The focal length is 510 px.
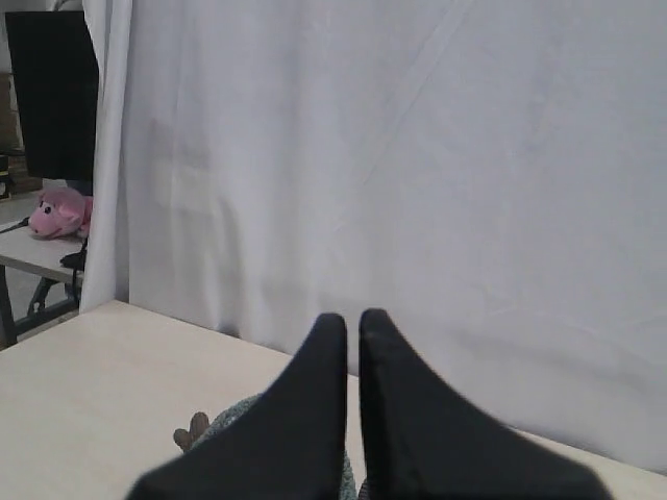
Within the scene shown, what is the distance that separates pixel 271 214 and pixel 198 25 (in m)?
0.31

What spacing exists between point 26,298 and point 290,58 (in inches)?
44.55

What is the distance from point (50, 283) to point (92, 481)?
99.2 cm

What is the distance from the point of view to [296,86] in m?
0.76

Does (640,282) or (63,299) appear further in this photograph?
(63,299)

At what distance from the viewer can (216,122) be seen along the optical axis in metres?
0.81

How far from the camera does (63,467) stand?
1.978ft

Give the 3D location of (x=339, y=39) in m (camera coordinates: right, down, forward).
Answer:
(0.009, -0.265, 0.719)

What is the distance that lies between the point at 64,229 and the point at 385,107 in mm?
963

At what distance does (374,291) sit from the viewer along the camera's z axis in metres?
0.78

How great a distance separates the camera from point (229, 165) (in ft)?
2.71

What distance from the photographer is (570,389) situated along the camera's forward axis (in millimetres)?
683

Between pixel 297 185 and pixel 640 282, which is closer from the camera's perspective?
pixel 640 282

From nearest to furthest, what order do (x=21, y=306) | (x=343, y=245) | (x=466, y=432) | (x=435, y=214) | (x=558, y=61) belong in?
(x=466, y=432)
(x=558, y=61)
(x=435, y=214)
(x=343, y=245)
(x=21, y=306)

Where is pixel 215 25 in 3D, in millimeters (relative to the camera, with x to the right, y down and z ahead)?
(-177, -308, 780)

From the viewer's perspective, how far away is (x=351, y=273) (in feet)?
2.58

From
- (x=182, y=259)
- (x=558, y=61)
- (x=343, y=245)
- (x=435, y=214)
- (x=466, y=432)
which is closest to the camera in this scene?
(x=466, y=432)

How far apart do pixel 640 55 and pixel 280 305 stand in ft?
1.99

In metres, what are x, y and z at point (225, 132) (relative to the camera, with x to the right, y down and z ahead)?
(-0.169, -0.153, 0.813)

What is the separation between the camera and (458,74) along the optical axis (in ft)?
2.17

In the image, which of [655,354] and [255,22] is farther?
[255,22]

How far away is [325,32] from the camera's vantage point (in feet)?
2.38

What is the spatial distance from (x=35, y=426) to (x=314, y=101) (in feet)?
1.87
